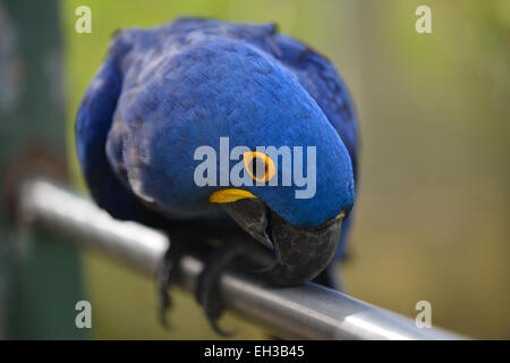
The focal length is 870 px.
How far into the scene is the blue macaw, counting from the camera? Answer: That's 50.3 centimetres.
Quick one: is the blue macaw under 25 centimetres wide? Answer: yes
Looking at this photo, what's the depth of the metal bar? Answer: The camera is 57.3 centimetres from the metal bar.
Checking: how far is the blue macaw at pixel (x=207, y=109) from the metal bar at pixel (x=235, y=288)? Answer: roughly 13.3 centimetres
